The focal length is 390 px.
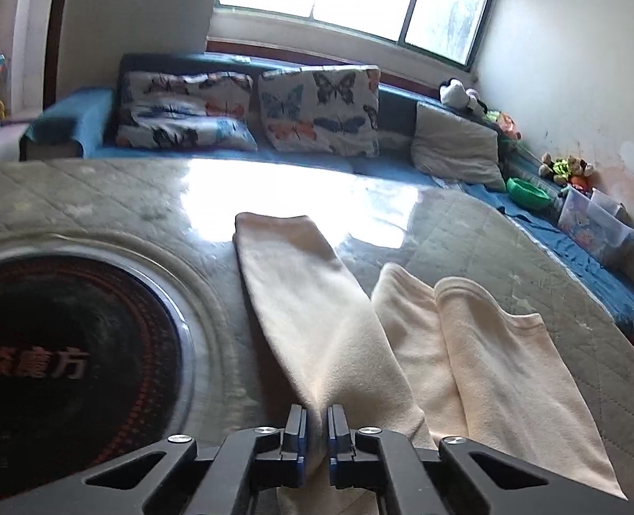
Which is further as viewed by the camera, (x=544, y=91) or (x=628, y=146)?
(x=544, y=91)

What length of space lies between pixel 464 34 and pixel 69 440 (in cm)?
343.5

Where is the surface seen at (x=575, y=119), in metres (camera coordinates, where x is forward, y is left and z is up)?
(1.929, -1.571, 0.922)

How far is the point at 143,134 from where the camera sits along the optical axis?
1.40m

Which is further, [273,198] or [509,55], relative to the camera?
[509,55]

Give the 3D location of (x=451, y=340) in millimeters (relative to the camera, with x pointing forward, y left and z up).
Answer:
(240, -88, -52)

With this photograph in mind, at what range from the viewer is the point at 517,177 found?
216.4 cm

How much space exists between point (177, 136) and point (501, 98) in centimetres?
230.9

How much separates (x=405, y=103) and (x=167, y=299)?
81.48 inches

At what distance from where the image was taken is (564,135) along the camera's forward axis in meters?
2.02

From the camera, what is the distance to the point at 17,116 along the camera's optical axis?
9.282 ft

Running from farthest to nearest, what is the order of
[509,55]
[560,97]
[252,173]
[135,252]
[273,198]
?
[509,55] → [560,97] → [252,173] → [273,198] → [135,252]

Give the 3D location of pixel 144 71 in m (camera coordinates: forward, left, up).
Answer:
(1.552, 0.785, 0.898)

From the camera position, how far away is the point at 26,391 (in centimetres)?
15.9

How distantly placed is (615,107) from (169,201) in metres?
2.39

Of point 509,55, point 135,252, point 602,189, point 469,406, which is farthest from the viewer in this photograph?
point 509,55

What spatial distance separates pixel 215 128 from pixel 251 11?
4.287 ft

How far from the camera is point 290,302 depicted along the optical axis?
24.9 centimetres

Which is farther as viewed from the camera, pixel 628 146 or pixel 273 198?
pixel 628 146

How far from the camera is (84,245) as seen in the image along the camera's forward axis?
277 millimetres

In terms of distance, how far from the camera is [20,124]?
2.62 metres

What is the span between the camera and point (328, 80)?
176.8cm

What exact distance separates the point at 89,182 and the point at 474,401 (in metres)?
0.42
